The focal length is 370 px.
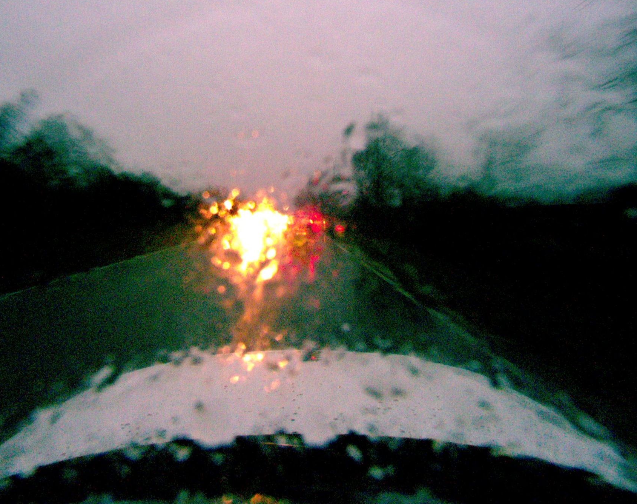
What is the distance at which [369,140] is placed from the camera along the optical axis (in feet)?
84.4

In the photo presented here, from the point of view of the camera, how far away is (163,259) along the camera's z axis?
12227mm

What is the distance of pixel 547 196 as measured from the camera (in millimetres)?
9609

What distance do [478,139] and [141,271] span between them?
11566mm

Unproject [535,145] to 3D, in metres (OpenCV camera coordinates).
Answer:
(6.79, -3.36, 11.86)

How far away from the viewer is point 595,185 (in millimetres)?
7471

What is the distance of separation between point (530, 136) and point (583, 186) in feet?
11.8

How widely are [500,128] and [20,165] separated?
1814cm

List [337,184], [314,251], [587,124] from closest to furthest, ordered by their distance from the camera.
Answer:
[587,124] → [314,251] → [337,184]

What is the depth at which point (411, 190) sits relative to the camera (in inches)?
739

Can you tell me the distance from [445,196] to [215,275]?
9.13 meters

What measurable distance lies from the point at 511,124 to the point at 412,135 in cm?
820

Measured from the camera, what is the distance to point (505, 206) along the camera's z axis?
10836 millimetres

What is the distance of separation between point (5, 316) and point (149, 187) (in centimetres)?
2404

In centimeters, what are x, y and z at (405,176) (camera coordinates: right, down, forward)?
(466, -409, 1998)

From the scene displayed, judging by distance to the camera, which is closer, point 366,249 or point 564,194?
point 564,194

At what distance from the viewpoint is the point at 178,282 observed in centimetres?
808

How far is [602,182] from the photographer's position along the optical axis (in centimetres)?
715

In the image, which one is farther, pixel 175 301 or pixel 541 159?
pixel 541 159

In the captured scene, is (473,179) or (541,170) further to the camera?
(473,179)

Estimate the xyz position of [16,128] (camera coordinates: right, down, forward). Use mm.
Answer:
(-13188, -5272, 14426)

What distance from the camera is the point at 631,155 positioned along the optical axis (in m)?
7.76

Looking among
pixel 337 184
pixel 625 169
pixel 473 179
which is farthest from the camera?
pixel 337 184
